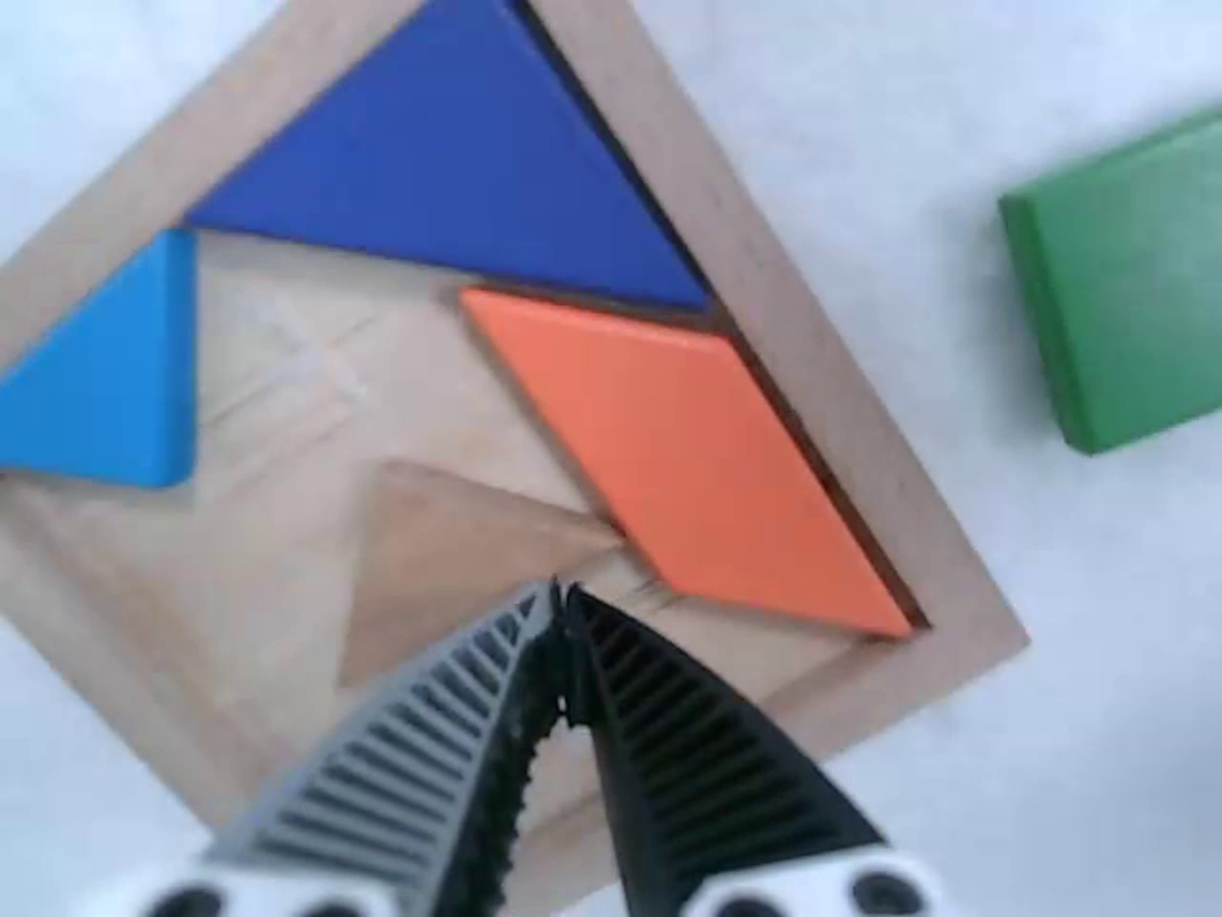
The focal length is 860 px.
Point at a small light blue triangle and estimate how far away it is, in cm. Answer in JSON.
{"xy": [105, 373], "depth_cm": 11.1}
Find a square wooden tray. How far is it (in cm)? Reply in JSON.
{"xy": [812, 365], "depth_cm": 10.7}
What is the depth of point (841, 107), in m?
0.106
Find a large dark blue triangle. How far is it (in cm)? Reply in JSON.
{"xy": [442, 172], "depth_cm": 10.3}
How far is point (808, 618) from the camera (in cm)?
11.5
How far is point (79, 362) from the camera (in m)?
0.111
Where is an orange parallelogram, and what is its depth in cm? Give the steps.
Pixel: (688, 449)
Opposite edges: (611, 515), (768, 400)
Span in the image = √((768 - 611)² + (515 - 400)²) = 195 px
Actual span ≈ 2.5 cm
Depth = focal length · actual span / span in the image = 860 · 2.5 / 195 = 11.0 cm
